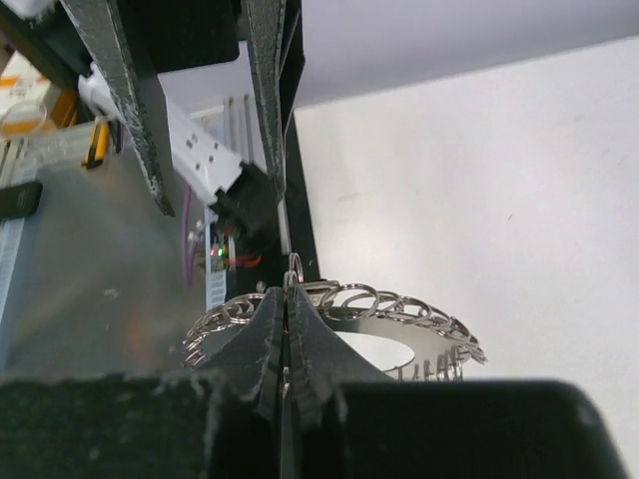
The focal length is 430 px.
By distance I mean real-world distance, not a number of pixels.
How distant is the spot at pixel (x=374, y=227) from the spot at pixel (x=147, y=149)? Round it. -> 50 cm
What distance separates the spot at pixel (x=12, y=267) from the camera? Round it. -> 68 cm
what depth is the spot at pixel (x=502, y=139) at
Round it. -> 68 cm
